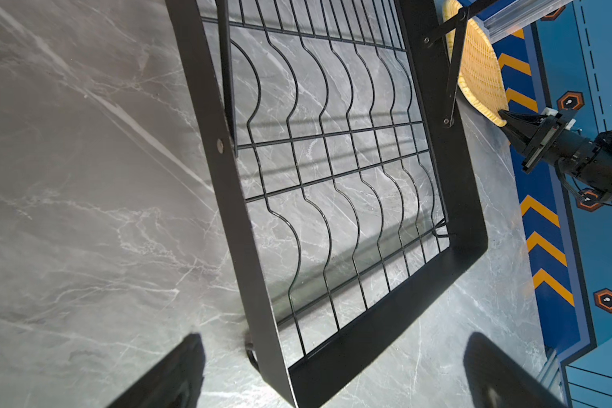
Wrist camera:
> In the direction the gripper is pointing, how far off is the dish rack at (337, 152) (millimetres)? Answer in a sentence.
Ignoring sideways offset, the dish rack at (337, 152) is ahead of the fingertips along the gripper's axis by 204 millimeters.
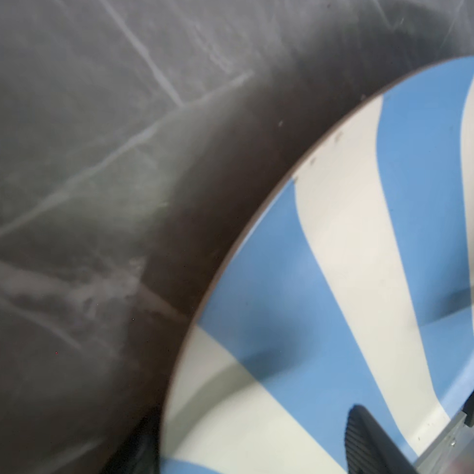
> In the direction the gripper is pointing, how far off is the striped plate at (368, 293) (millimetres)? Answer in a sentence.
Ignoring sideways offset, the striped plate at (368, 293) is ahead of the fingertips along the gripper's axis by 32 millimeters.
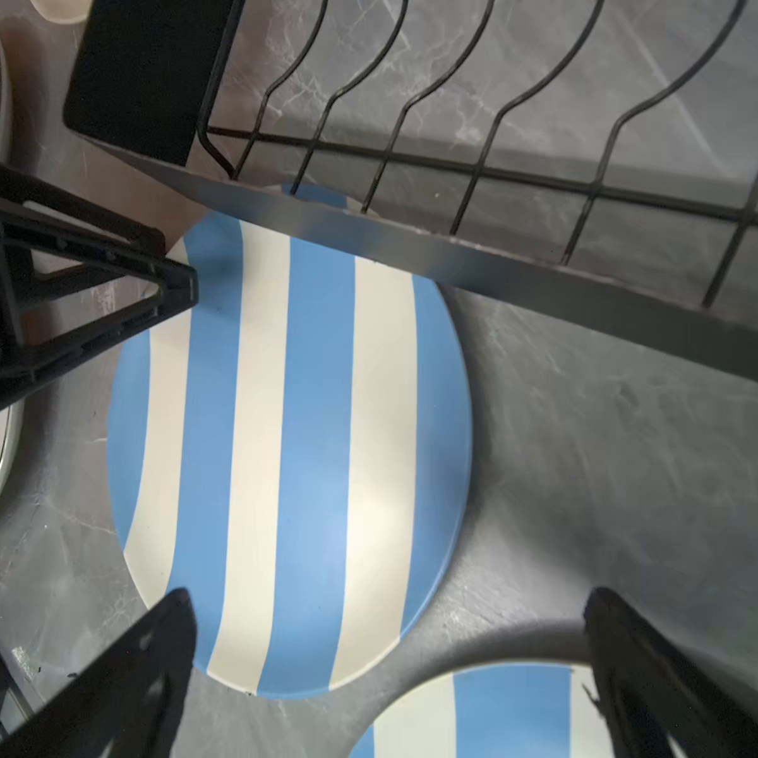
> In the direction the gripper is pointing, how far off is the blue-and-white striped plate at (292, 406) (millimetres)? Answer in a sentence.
Ignoring sideways offset, the blue-and-white striped plate at (292, 406) is ahead of the fingertips along the gripper's axis by 105 millimeters.
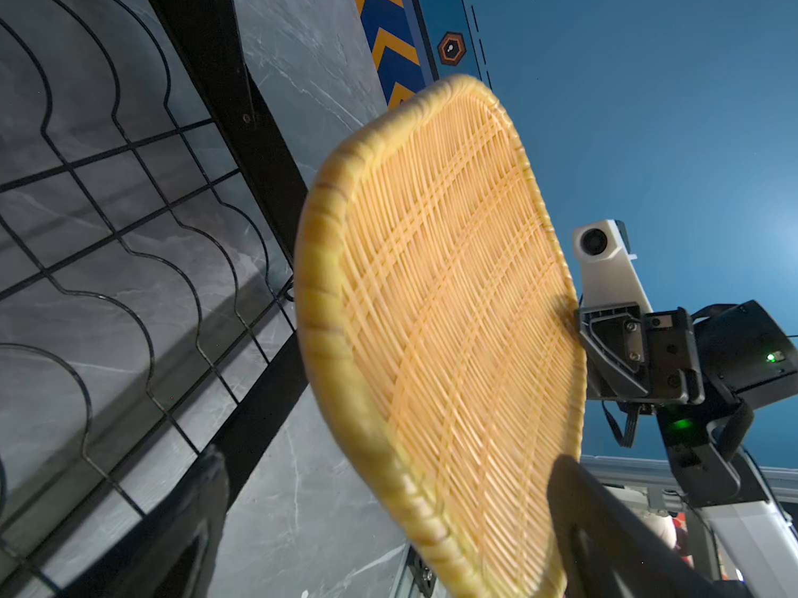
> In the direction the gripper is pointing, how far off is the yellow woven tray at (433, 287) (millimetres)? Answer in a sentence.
Ignoring sideways offset, the yellow woven tray at (433, 287) is ahead of the fingertips along the gripper's axis by 83 millimeters.
